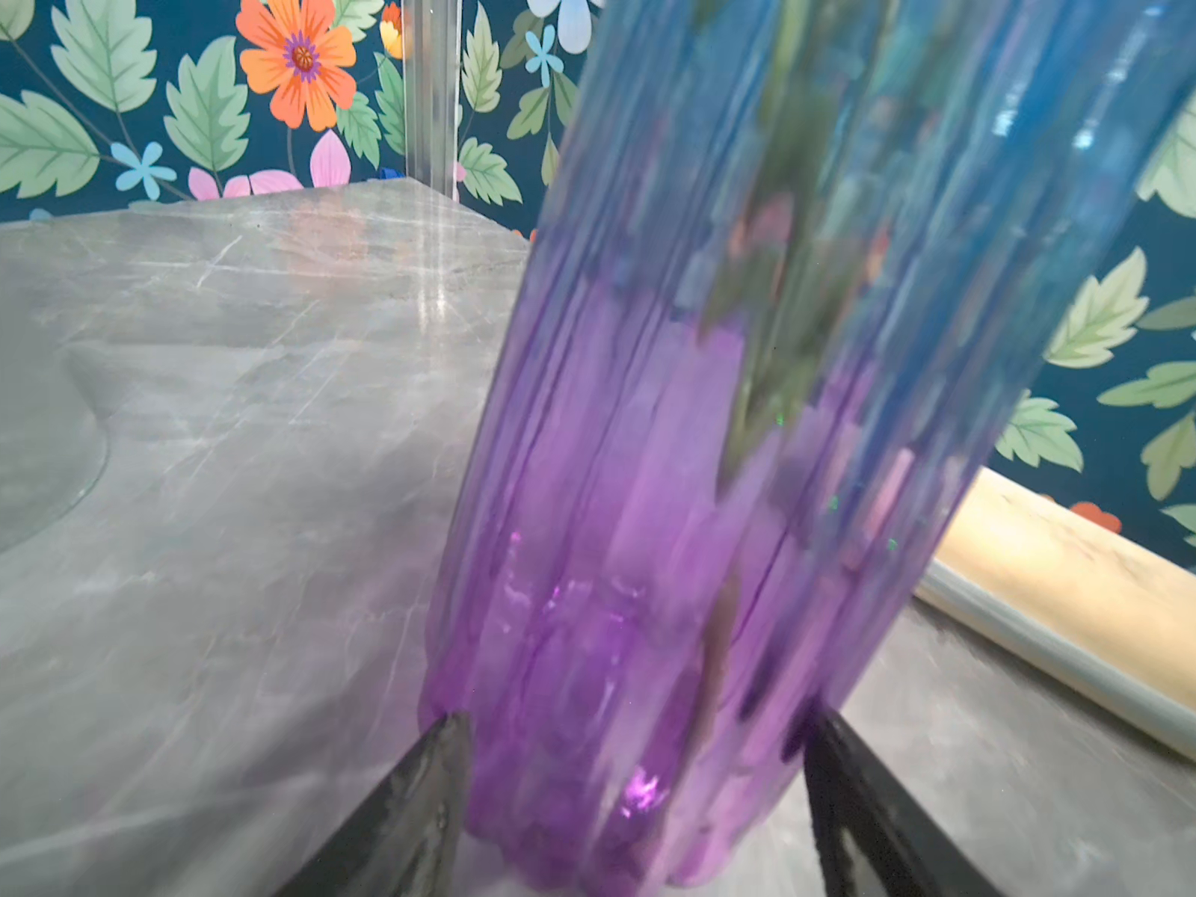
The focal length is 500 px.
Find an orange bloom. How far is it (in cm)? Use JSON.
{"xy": [304, 51], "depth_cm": 36.7}
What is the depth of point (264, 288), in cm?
27.7
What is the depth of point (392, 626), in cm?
16.4
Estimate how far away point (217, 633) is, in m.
0.150
